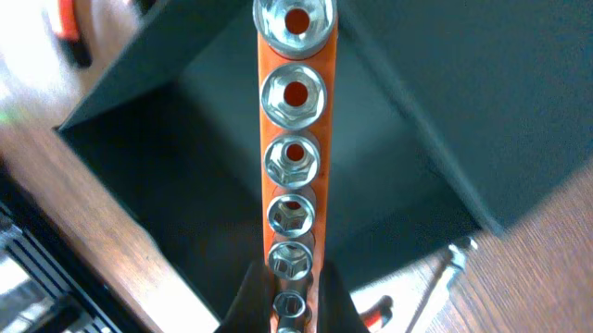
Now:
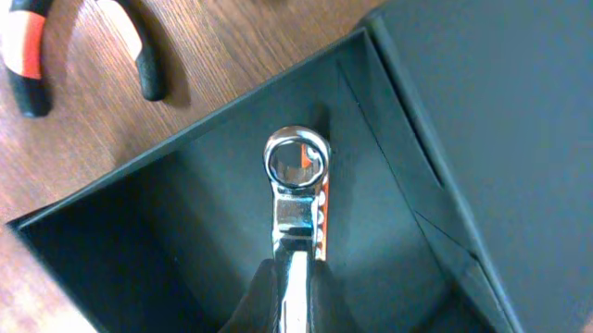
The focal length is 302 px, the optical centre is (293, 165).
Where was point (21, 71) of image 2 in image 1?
[64, 34]
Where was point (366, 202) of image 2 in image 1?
[342, 100]
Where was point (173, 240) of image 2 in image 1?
[189, 157]
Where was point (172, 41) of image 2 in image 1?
out of view
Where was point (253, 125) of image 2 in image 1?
[230, 44]
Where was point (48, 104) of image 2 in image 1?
[88, 58]
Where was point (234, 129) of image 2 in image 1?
[216, 52]
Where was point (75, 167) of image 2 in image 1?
hidden
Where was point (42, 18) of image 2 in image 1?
out of view
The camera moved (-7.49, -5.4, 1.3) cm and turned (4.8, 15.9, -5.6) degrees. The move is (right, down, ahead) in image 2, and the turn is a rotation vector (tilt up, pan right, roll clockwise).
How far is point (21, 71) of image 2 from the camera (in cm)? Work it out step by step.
Same point in image 1: (64, 34)
Lens distortion: small
Without the rotation = (64, 34) rotated by (-4.8, -15.9, 5.6) degrees = (-74, -3)
Parallax in x = -74 - 21 = -95 px
Pixels from centre = -74 - 293 = -367 px
Depth = (focal length * move right - pixels from centre * move ahead) / parallax = (302 * (-7.49) - (-367) * 1.3) / (-95) = (-2261.98 - (-477.1)) / (-95) = -1784.88 / (-95) = 18.8 cm
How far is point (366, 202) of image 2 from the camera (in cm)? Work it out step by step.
Same point in image 1: (342, 100)
Lens distortion: small
Without the rotation = (342, 100) rotated by (-4.8, -15.9, 5.6) degrees = (262, 128)
Parallax in x = 262 - 366 = -104 px
Pixels from centre = 262 - 293 = -31 px
Depth = (focal length * move right - pixels from centre * move ahead) / parallax = (302 * (-7.49) - (-31) * 1.3) / (-104) = (-2261.98 - (-40.3)) / (-104) = -2221.68 / (-104) = 21.4 cm
